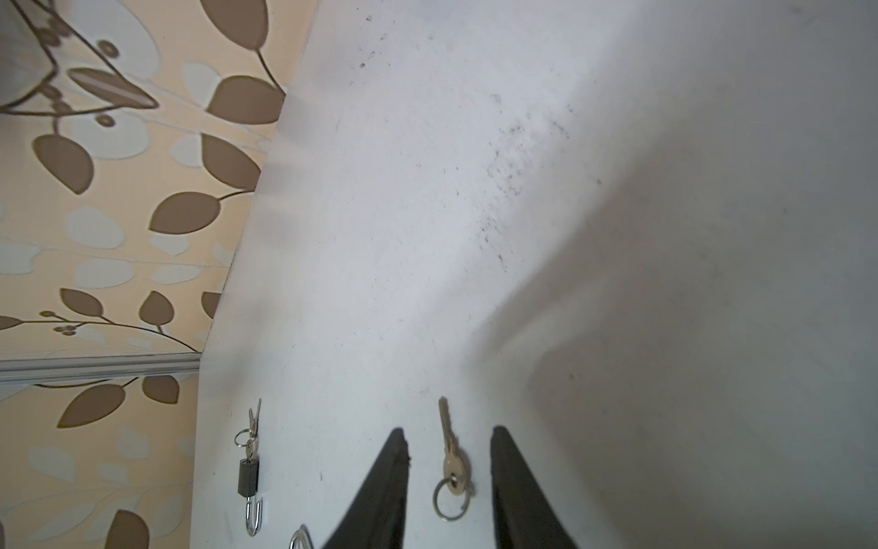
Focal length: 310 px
Which way should the gripper move sideways to back away from the black padlock, right or left, from the camera's view?
Answer: right
Which direction, right or left as seen in the image, should the black padlock be nudged to get it closer to the key near x=452, y=467?
Answer: right
